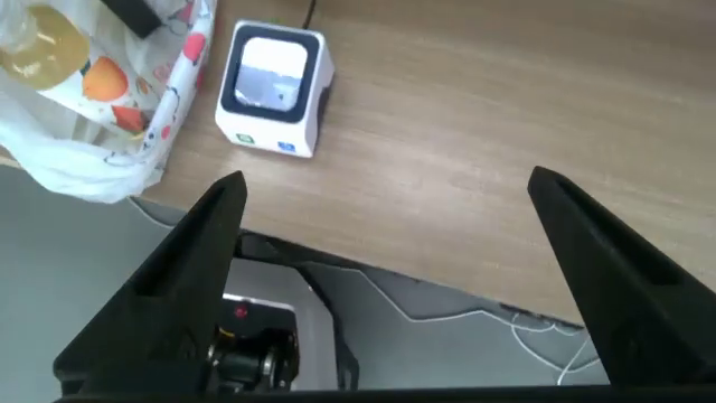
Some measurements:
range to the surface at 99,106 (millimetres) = 343
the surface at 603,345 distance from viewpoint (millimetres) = 88
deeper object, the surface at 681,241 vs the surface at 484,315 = surface at 484,315
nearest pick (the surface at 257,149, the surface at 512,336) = surface at 257,149
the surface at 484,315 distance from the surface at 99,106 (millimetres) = 1132
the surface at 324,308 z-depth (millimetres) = 1031
